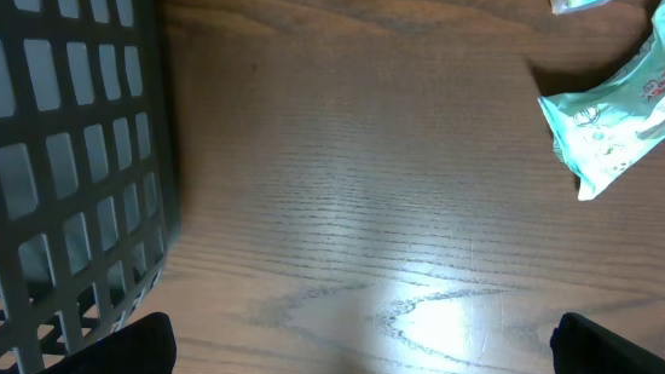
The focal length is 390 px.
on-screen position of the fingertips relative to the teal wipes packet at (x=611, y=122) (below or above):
below
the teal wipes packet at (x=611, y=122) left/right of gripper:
right
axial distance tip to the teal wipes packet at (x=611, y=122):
0.141 m
